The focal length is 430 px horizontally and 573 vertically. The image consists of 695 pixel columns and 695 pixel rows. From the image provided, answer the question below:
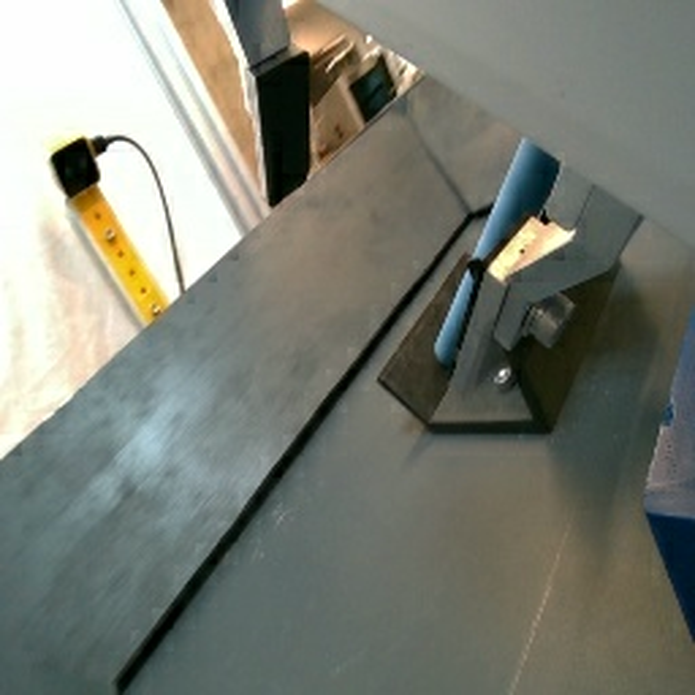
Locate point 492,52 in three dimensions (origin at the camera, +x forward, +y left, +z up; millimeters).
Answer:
(65, -24, 34)

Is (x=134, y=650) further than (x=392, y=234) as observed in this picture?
No

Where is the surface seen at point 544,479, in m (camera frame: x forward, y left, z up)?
(0.186, -0.090, -0.043)

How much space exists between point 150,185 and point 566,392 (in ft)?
1.717

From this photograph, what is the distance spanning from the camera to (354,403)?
0.378 meters

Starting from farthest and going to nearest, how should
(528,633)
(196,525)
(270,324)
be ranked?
(270,324)
(196,525)
(528,633)

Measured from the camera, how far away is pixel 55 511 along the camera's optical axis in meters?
0.349

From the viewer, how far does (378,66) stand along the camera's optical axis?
297.6cm

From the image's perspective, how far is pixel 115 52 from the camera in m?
0.543

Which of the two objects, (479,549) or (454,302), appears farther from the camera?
(454,302)

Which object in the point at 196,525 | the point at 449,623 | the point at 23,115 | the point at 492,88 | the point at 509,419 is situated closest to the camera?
the point at 492,88

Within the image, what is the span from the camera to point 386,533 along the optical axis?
0.753 ft

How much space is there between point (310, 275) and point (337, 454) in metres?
0.197

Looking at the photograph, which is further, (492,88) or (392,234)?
(392,234)

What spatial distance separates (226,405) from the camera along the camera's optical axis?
0.395m

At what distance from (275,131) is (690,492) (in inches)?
5.47

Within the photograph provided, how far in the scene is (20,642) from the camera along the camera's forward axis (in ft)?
0.990

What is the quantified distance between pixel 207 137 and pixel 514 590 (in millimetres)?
556

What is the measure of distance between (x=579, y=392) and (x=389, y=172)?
42.4cm

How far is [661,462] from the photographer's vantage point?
9.7 centimetres

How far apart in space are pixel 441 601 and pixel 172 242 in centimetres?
50.1

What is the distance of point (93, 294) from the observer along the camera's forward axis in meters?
0.519

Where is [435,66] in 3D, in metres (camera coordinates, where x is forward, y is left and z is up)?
(0.073, -0.017, 0.037)
